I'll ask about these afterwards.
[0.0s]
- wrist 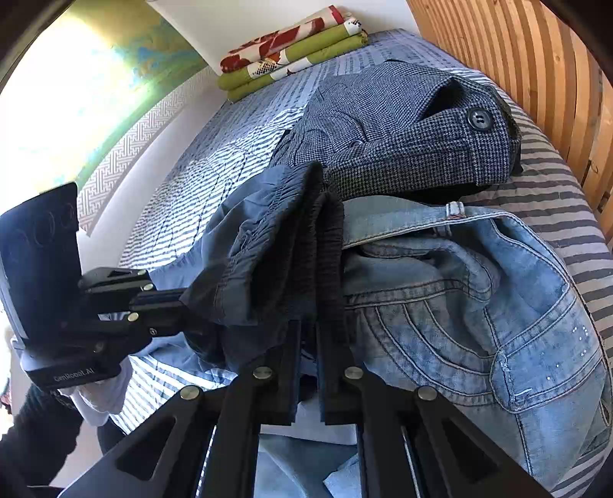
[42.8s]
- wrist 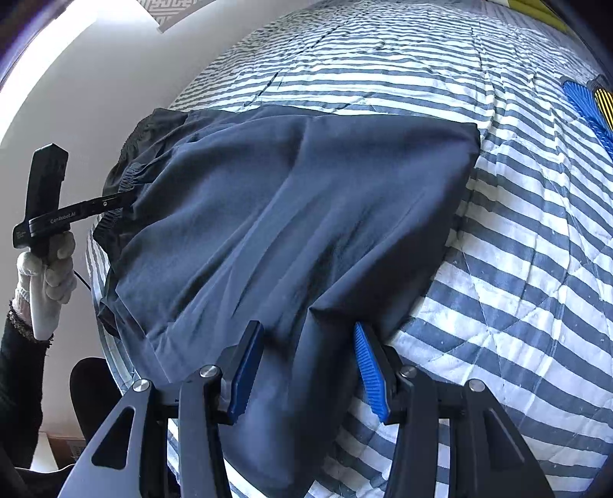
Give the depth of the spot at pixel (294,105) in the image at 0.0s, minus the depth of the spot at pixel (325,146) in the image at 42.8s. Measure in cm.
47.1 centimetres
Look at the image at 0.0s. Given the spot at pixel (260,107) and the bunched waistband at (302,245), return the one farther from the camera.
the spot at pixel (260,107)
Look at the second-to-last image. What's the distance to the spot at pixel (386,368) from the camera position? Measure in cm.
12.5 centimetres
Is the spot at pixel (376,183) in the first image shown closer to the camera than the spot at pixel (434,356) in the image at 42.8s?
no
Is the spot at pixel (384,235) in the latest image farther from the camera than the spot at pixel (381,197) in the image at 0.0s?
no
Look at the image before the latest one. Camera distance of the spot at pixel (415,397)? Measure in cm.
6.3 centimetres
